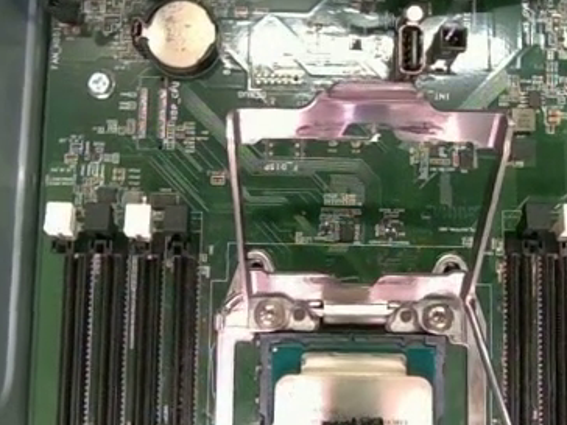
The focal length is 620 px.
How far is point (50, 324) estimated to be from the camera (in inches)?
6.98

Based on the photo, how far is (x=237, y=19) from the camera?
0.599 feet

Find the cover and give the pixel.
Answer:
[363, 114]

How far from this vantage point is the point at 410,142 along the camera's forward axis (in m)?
0.174

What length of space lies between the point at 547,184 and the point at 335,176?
0.203 ft

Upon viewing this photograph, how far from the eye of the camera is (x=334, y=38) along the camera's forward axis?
0.593ft

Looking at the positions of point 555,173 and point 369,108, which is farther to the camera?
point 555,173

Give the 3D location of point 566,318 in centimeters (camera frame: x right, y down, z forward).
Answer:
(8.0, 3.0, 17.0)

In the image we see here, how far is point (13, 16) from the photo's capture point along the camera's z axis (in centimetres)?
16.8

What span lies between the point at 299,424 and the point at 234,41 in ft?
0.360

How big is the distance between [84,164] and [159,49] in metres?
0.040

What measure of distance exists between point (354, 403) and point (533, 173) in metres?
0.083

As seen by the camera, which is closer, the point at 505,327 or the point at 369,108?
the point at 369,108

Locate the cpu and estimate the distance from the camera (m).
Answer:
(321, 402), 0.167 m

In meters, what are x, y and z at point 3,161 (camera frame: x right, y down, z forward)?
(-0.074, -0.014, 0.167)

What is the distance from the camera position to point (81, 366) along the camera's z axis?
0.176m

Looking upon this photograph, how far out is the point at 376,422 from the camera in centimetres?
15.8

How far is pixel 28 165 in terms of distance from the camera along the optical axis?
17.8 cm
